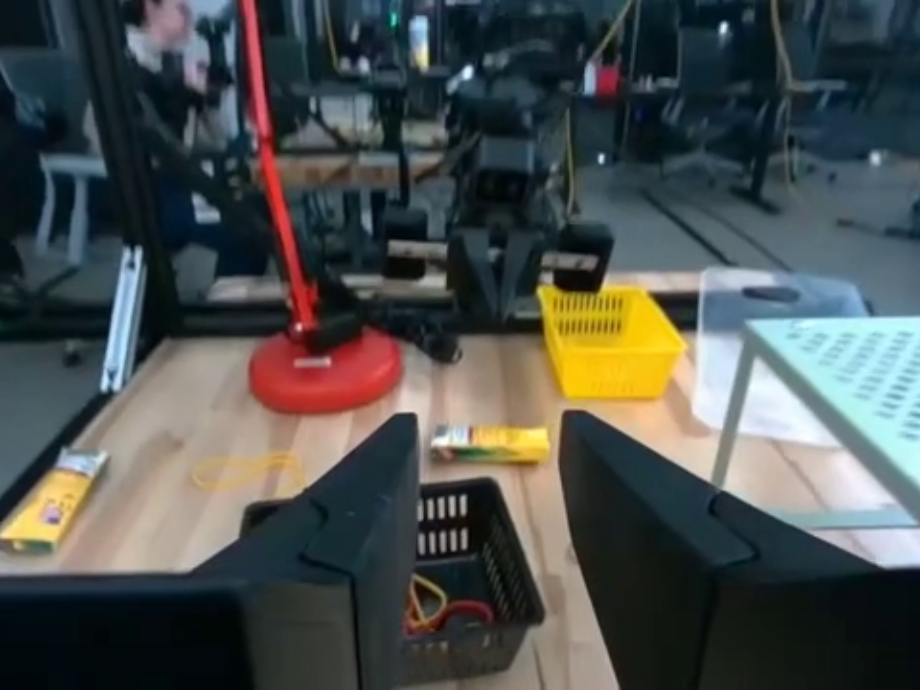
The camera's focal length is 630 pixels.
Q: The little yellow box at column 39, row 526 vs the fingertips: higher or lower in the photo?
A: Lower.
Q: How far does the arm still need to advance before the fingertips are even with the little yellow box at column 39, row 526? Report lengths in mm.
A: 247 millimeters.
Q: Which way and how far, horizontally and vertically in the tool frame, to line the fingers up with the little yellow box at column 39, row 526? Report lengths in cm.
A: Left 28.1 centimeters, down 20.6 centimeters.
